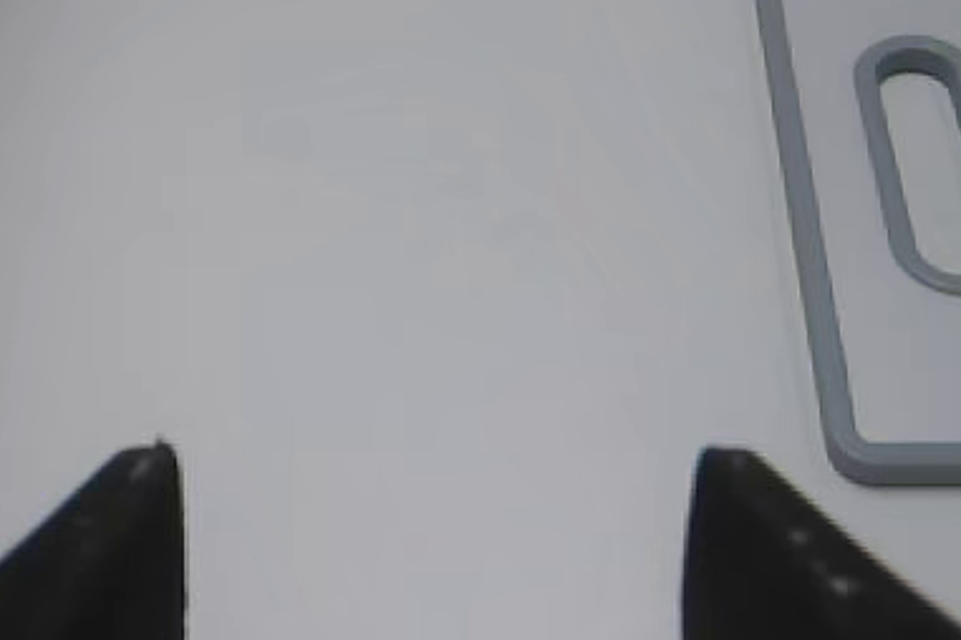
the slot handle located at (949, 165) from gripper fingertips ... 34.5 centimetres
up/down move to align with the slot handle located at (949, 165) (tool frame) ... 5.7 centimetres down
